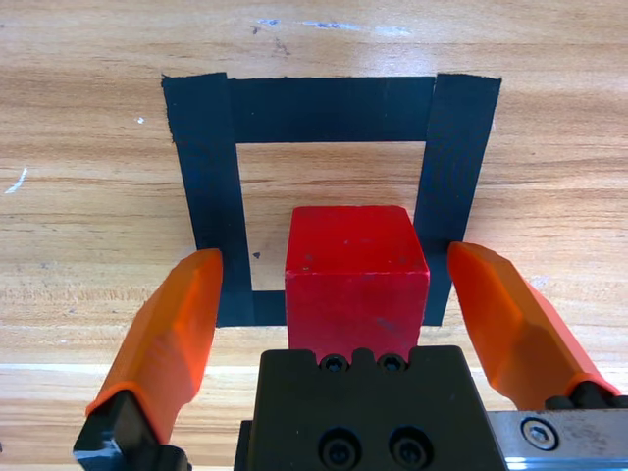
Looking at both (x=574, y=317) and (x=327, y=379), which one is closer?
(x=327, y=379)

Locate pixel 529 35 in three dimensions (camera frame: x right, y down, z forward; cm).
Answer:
(6.2, -5.8, 10.9)

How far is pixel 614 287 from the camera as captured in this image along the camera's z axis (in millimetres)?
158

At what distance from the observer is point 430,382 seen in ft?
0.24

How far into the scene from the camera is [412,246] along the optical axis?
113 millimetres

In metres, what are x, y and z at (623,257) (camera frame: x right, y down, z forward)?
(0.122, 0.008, 0.150)

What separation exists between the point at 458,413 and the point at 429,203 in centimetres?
8.5

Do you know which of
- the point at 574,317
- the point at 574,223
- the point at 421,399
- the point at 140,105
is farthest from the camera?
the point at 574,317

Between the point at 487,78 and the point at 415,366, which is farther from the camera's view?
the point at 487,78

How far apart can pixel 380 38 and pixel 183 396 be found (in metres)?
0.11

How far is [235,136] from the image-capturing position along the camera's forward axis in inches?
4.96

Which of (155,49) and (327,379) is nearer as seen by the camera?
(327,379)

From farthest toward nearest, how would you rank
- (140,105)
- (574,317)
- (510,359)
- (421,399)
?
1. (574,317)
2. (140,105)
3. (510,359)
4. (421,399)

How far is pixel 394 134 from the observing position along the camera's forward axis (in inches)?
4.92

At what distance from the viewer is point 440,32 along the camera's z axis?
0.11 metres

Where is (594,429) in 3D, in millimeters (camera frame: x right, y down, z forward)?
(50, 34, 68)

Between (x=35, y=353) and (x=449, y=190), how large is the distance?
20.0cm

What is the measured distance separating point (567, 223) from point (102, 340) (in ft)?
0.66

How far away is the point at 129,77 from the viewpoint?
11.6cm

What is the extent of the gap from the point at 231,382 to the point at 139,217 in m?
0.10

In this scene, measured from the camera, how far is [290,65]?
11.4 centimetres

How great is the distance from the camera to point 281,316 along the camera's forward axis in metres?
0.17

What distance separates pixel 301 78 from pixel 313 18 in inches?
0.65
